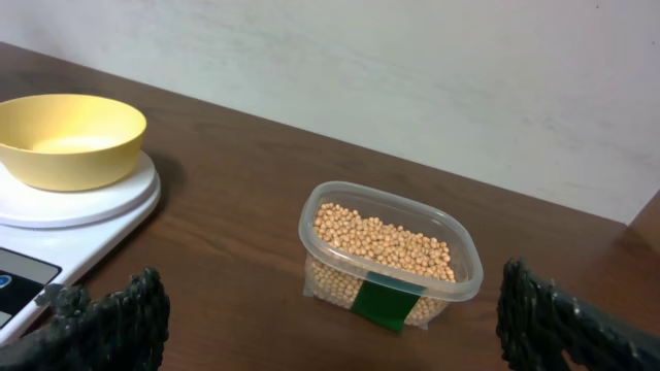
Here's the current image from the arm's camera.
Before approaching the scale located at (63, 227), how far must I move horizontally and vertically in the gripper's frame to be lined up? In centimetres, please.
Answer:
21.2 centimetres to the left, 7.1 centimetres down.
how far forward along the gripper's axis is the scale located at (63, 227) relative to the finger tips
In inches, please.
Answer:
6.0 inches.
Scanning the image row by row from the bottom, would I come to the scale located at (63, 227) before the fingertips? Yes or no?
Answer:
No.
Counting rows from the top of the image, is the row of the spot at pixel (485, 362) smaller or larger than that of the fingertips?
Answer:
Larger.
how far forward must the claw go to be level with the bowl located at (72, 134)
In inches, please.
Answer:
9.7 inches.
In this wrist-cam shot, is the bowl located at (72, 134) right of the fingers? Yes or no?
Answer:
No.
